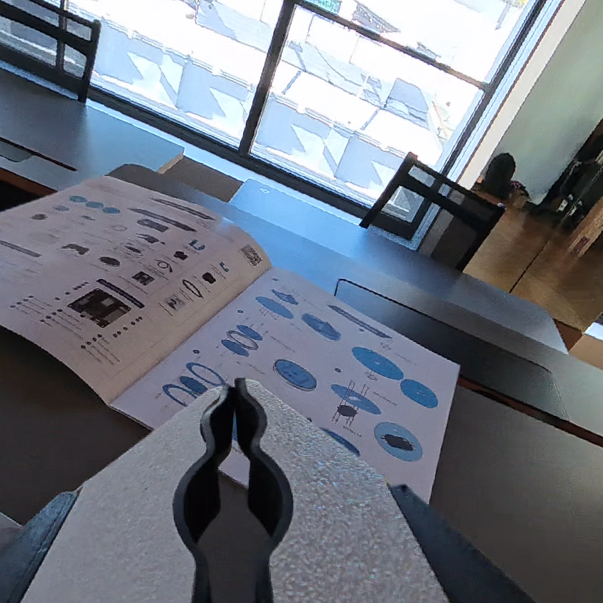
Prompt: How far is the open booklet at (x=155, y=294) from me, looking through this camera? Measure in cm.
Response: 41.2 centimetres

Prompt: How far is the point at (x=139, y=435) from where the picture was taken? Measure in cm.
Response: 30.3 centimetres

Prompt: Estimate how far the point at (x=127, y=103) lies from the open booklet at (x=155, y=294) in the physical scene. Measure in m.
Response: 3.516 metres

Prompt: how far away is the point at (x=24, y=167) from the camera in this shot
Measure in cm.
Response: 148.3 centimetres

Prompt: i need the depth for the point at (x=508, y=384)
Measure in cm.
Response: 55.2 centimetres

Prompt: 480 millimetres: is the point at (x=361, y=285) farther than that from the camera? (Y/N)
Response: Y

